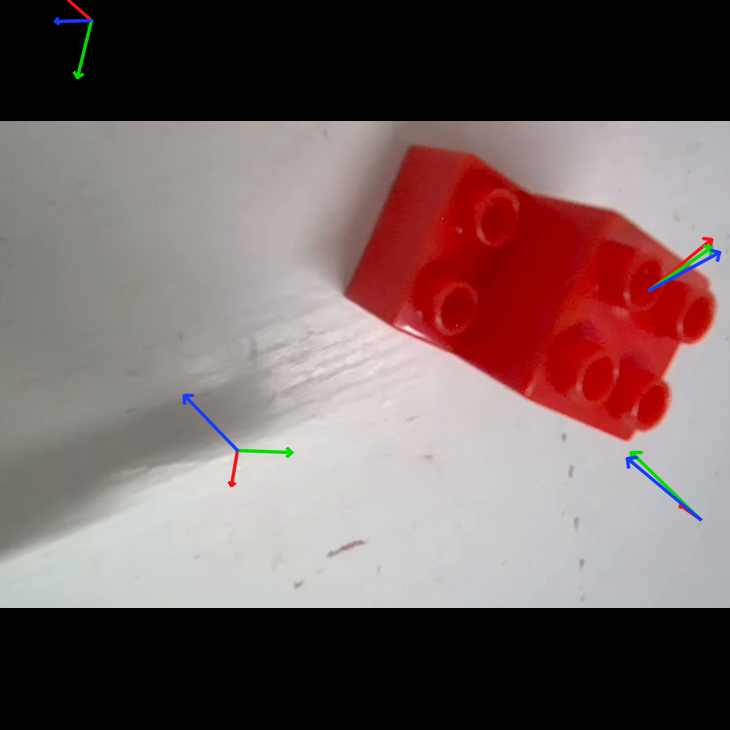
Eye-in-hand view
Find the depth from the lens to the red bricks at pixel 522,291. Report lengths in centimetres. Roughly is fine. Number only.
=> 11
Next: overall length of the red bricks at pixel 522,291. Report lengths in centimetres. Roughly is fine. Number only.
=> 6
